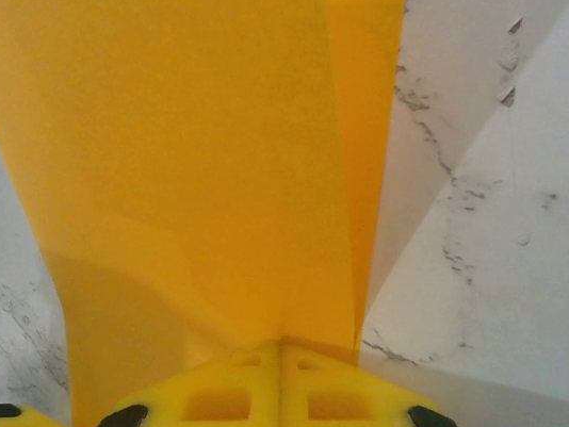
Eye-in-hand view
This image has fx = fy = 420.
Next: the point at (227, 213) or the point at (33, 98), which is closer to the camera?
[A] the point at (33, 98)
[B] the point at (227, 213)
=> [B]
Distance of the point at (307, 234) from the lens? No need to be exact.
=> 3 inches.
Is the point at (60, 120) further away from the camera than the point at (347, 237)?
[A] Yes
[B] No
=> [A]
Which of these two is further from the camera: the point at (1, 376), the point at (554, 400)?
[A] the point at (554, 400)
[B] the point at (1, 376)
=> [B]
